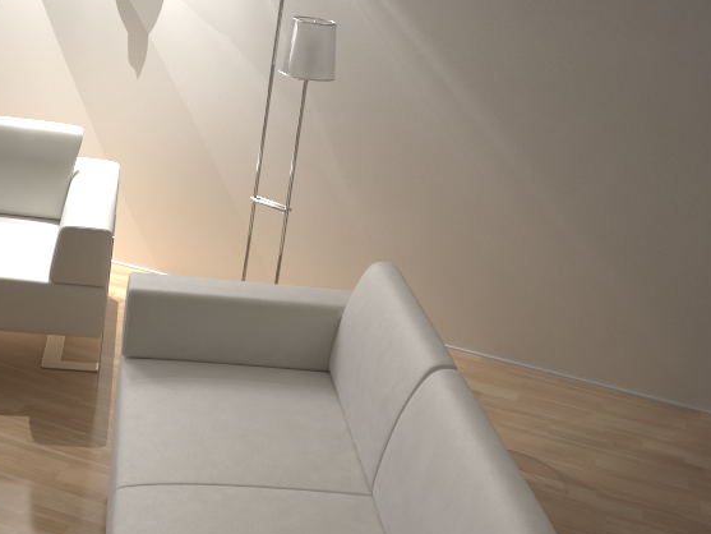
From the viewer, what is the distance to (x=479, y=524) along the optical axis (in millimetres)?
2132

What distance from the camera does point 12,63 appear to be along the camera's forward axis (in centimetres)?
487

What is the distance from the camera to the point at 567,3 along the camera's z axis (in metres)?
4.20

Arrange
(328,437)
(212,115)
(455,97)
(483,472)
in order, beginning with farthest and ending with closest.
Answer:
(212,115) → (455,97) → (328,437) → (483,472)

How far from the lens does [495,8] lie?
4.27 m

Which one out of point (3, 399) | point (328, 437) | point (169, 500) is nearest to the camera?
point (169, 500)

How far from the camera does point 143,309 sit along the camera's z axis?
10.5ft

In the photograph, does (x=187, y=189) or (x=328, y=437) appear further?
(x=187, y=189)

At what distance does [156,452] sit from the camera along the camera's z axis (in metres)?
2.74

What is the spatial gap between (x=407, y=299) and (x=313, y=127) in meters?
1.75

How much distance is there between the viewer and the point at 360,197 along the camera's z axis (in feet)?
15.2

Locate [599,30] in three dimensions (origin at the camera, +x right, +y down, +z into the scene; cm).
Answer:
(92, -89, 419)

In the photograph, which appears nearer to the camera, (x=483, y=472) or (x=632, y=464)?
(x=483, y=472)

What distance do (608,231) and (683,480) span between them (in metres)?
0.99

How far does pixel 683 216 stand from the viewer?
4.31 meters

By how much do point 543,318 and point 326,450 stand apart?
6.24 ft

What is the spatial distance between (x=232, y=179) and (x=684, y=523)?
7.33ft

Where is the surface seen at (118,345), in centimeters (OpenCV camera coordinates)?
(-89, 29, 420)

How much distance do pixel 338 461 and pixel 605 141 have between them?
2.03 m

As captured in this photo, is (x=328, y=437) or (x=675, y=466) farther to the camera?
(x=675, y=466)

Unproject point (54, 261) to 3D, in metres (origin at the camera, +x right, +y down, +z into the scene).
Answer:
(-0.99, -0.02, 3.66)

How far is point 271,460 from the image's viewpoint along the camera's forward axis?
278cm

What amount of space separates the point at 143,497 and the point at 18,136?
205 centimetres
